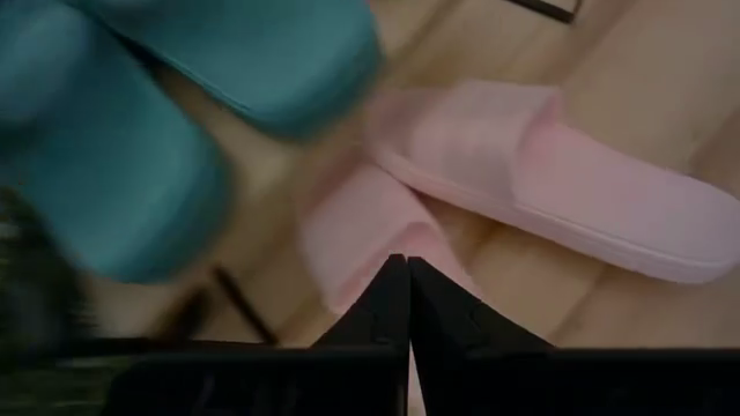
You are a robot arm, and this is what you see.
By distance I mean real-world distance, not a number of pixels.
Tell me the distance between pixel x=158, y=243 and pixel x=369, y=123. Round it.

Roughly 21 cm.

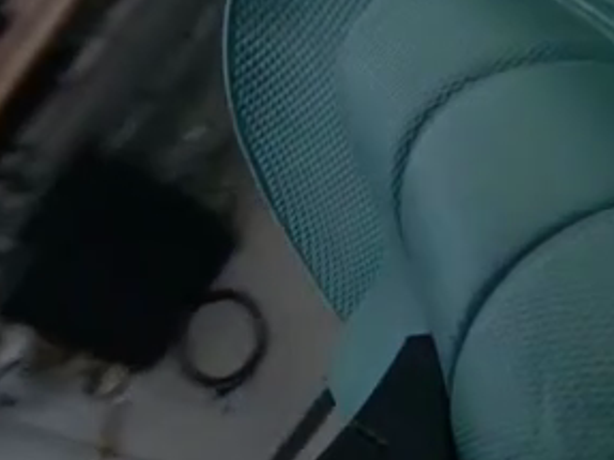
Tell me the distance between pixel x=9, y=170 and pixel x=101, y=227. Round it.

Roughly 63 cm.

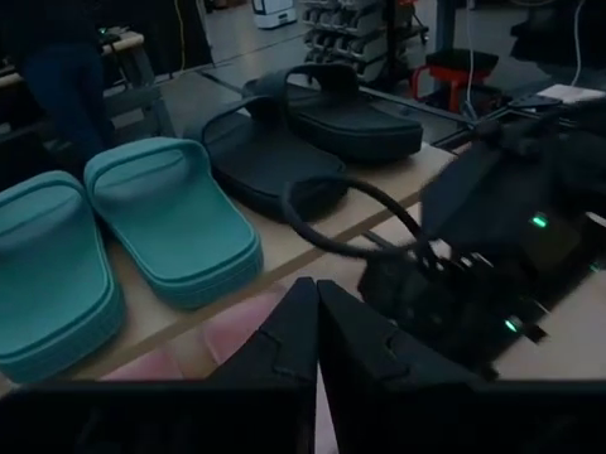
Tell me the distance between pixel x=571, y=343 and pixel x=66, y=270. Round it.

Roughly 42 cm.

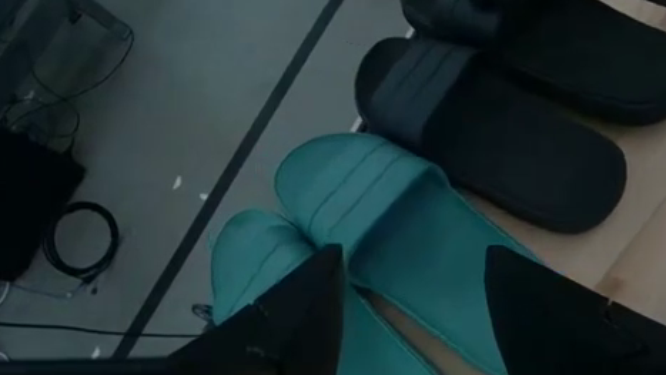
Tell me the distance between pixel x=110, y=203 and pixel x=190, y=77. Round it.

Roughly 65 cm.

